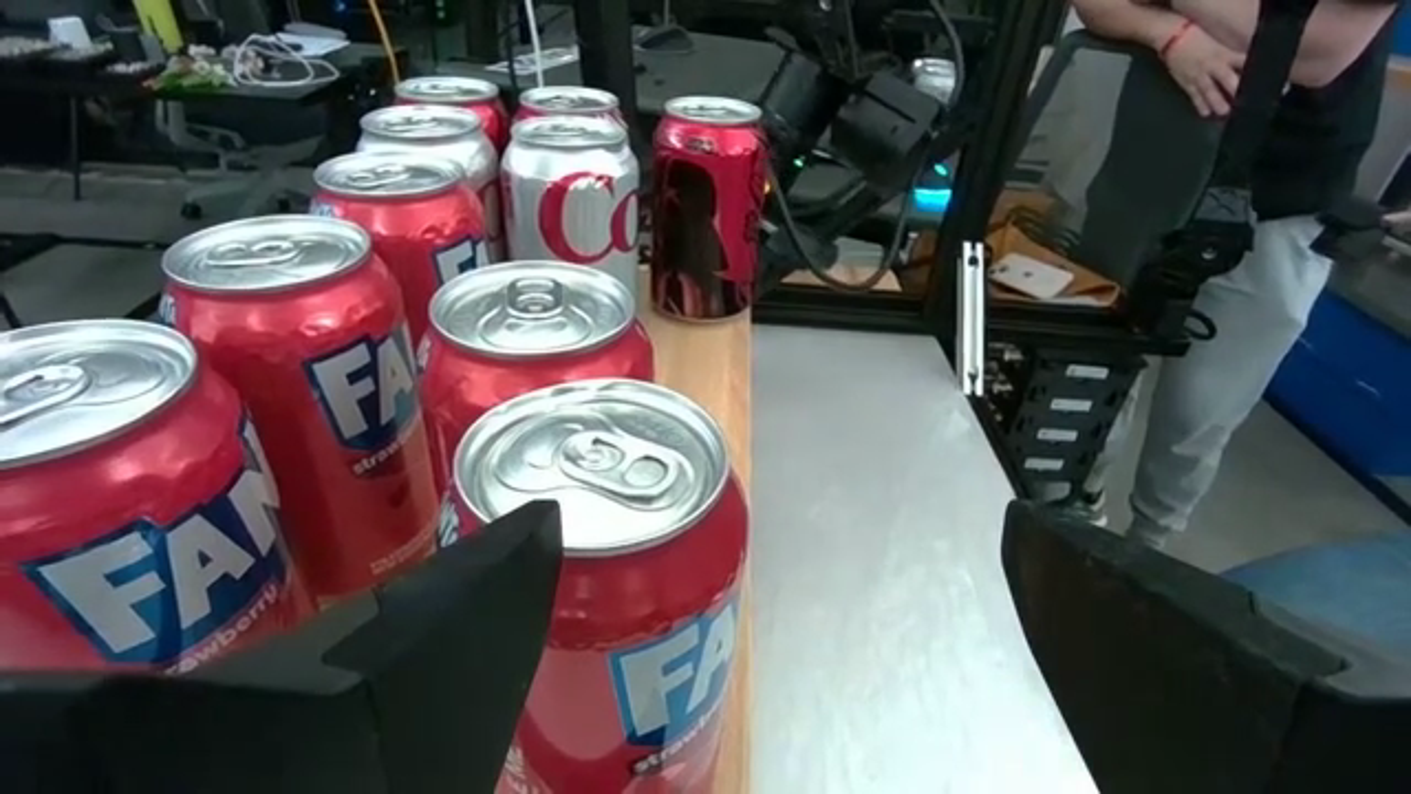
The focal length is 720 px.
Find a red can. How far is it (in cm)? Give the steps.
Position in the image: (713, 155)
Edge pixels: (706, 319), (712, 98)
Size in the image = √((712 - 706)² + (319 - 98)²) = 221 px
True size ≈ 12.4 cm
Depth = focal length · true size / size in the image = 720 · 12.4 / 221 = 40.4 cm
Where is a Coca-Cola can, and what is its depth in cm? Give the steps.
Position in the image: (569, 175)
Edge pixels: (505, 206), (636, 206)
Size in the image = 636 - 505 = 131 px
True size ≈ 6.0 cm
Depth = focal length · true size / size in the image = 720 · 6.0 / 131 = 33.0 cm
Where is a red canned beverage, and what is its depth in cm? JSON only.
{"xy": [148, 576], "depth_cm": 14.8}
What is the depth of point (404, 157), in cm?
29.5
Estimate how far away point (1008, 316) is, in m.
0.798
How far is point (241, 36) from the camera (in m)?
2.218
